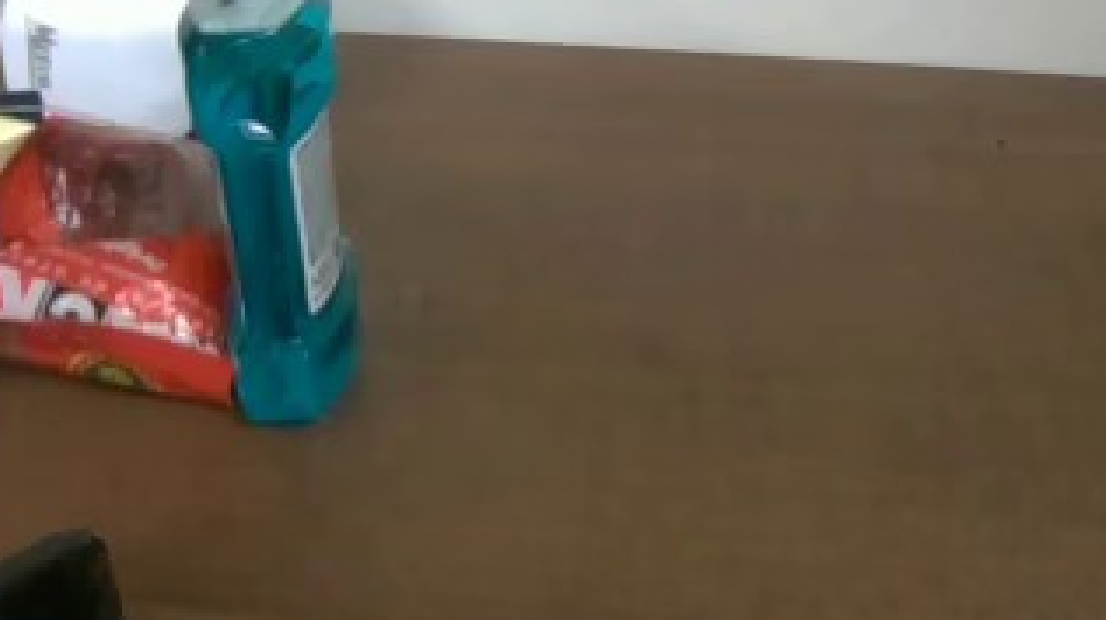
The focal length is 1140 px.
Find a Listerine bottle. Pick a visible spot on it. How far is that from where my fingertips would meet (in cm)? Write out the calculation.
Where the fingertips would meet: at (663, 595), depth: about 9.5 cm
Listerine bottle: at (260, 19), depth: about 29.9 cm
Forward = object depth - fingertip depth = 29.9 - 9.5 = 20.4 cm
Right of the fingertips: about -10.6 cm
Down from the fingertips: about -7.7 cm
Total distance = sqrt(forward^2 + right^2 + down^2) = sqrt(20.4^2 + (-10.6)^2 + (-7.7)^2) = 24.2 cm
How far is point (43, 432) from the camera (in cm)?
34.8
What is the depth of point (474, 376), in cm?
38.4
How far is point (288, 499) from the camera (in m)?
0.330
